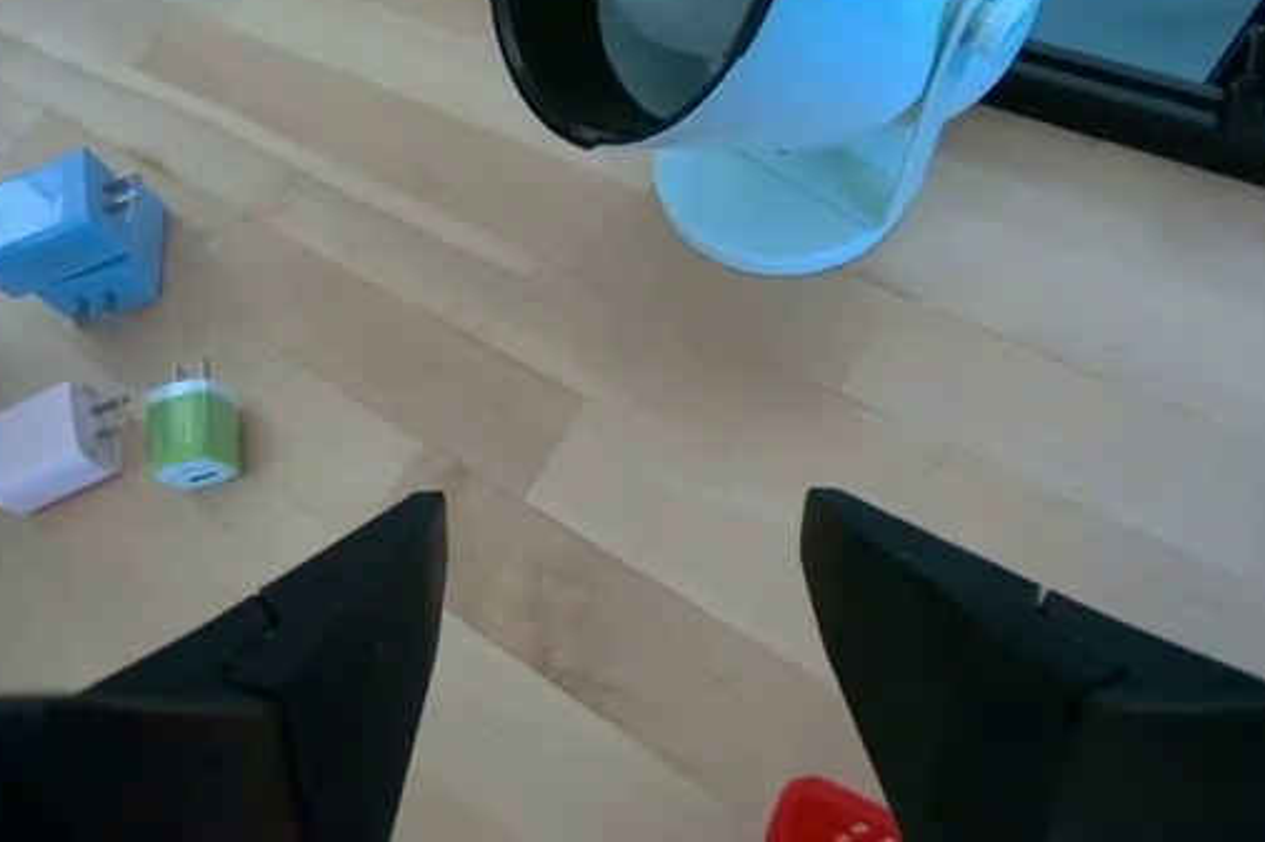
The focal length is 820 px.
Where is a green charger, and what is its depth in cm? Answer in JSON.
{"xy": [193, 406], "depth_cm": 31.3}
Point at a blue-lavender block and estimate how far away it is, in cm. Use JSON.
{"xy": [48, 231], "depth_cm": 32.9}
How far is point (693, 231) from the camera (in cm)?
32.9
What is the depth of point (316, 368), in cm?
34.3
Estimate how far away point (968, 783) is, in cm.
7.1
